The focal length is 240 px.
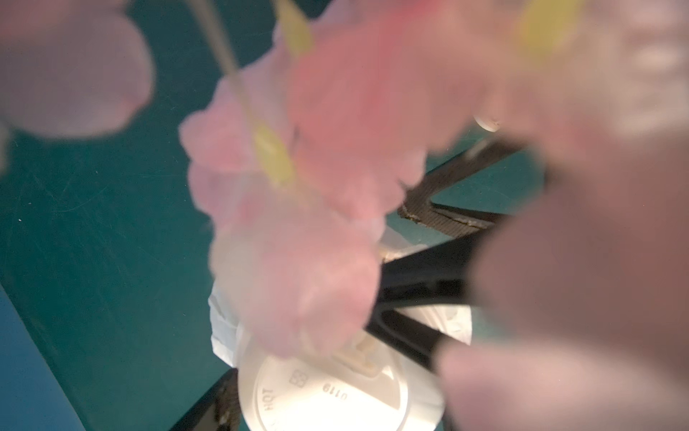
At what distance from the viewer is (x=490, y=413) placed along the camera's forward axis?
63mm

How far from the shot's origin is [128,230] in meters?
0.275

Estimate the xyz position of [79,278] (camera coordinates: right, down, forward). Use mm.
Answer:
(-317, 53, 292)

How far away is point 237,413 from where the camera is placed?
8.6cm

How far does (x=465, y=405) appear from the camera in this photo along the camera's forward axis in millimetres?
73

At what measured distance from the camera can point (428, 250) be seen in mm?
75

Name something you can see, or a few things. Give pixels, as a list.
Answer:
- crinkled leak-proof paper (223, 328)
- white lid (336, 395)

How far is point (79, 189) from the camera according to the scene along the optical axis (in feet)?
0.874

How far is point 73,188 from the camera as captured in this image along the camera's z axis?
0.874 ft

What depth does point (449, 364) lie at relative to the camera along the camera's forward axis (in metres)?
0.078
